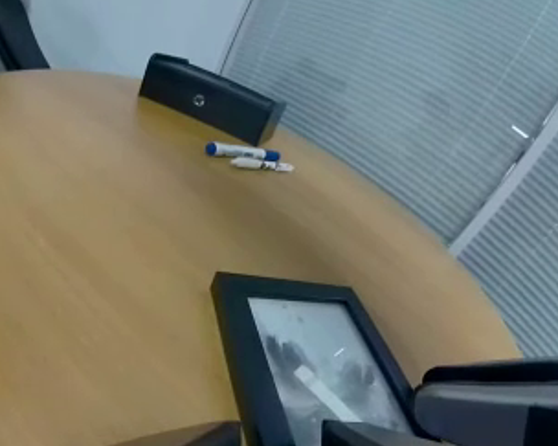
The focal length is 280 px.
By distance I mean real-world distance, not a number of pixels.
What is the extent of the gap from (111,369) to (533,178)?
90.9cm

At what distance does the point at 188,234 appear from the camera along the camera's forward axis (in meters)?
0.203

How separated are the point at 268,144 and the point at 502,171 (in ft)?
2.039

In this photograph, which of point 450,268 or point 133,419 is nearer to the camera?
point 133,419

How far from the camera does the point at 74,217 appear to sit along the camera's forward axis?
0.547ft

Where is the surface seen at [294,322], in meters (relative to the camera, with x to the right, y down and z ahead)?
(0.009, 0.059, 0.157)

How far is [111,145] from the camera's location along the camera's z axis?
10.90 inches

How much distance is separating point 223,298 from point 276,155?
34.5cm

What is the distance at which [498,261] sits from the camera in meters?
0.650

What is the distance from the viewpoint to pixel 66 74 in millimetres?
477

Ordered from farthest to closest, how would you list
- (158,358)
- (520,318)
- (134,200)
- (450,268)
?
1. (520,318)
2. (450,268)
3. (134,200)
4. (158,358)

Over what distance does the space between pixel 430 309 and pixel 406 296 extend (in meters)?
0.038

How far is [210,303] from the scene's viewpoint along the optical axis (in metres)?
0.154

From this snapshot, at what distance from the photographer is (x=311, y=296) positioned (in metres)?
0.179

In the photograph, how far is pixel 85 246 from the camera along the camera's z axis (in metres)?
0.149

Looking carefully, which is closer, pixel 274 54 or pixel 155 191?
pixel 155 191

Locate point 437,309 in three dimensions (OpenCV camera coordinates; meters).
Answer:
(0.193, 0.098, 0.295)

